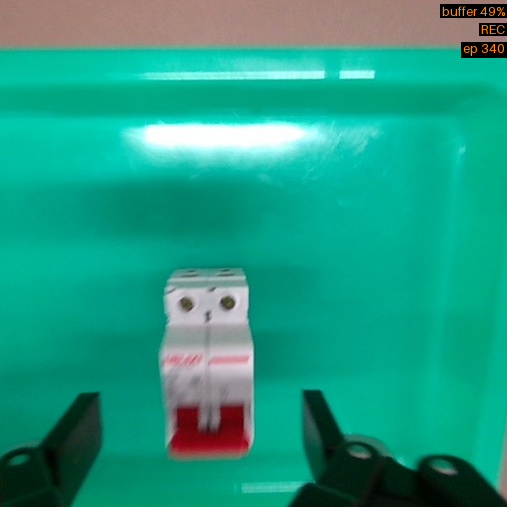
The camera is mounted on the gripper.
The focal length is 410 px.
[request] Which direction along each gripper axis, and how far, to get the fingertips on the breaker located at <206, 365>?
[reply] right by 0.3 cm / up by 1.6 cm / forward by 0.0 cm
